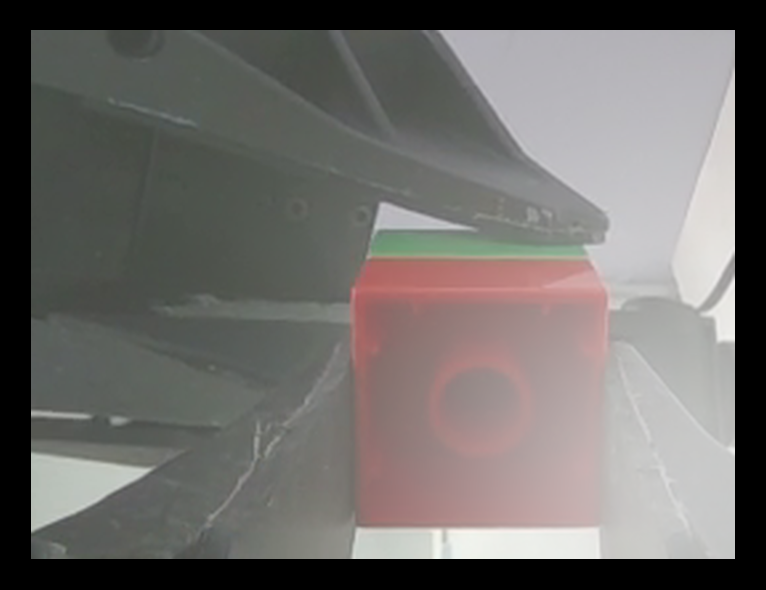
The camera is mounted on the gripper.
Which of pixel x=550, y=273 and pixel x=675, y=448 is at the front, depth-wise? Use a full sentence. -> From the camera's viewpoint, the closer of pixel x=550, y=273 and pixel x=675, y=448 is pixel x=675, y=448.
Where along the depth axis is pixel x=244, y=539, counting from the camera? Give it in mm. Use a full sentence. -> The depth of pixel x=244, y=539 is 84mm.
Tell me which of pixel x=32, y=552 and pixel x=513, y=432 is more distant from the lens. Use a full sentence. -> Of the two, pixel x=32, y=552 and pixel x=513, y=432, the farther is pixel x=513, y=432.
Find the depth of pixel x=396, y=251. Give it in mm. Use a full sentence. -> Looking through the camera, pixel x=396, y=251 is about 151mm away.
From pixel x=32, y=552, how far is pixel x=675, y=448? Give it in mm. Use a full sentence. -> Pixel x=32, y=552 and pixel x=675, y=448 are 56mm apart.
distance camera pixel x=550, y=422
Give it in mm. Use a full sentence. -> In camera coordinates, pixel x=550, y=422 has a depth of 131mm.
